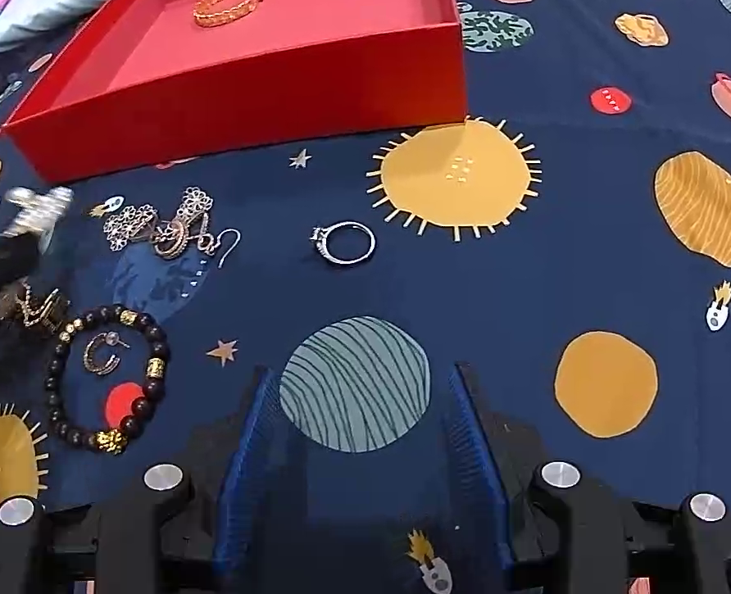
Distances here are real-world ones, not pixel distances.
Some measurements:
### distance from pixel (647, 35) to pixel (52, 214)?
0.328 meters

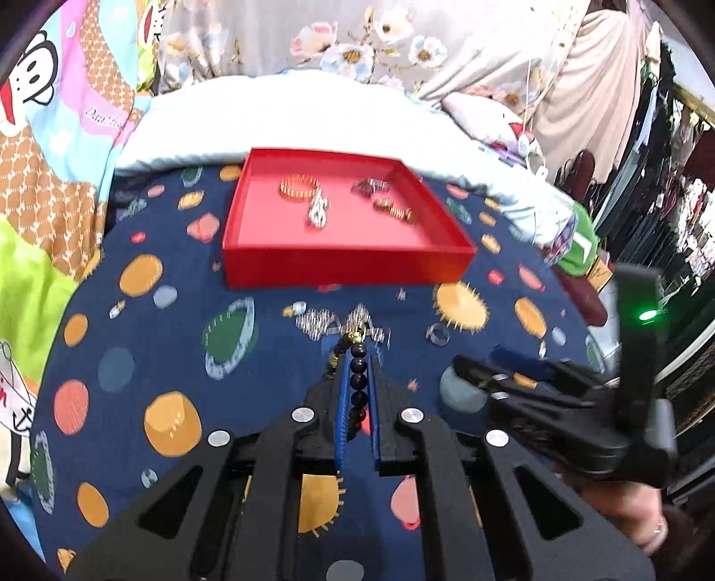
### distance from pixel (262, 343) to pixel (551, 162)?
1.495 meters

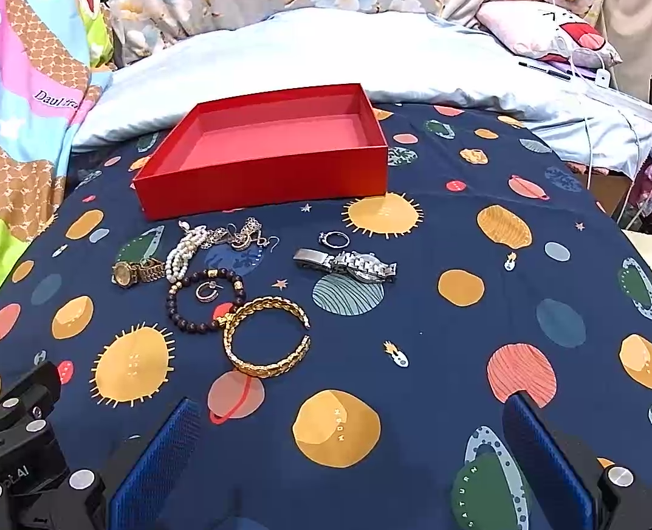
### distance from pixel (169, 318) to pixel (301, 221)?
0.140 meters

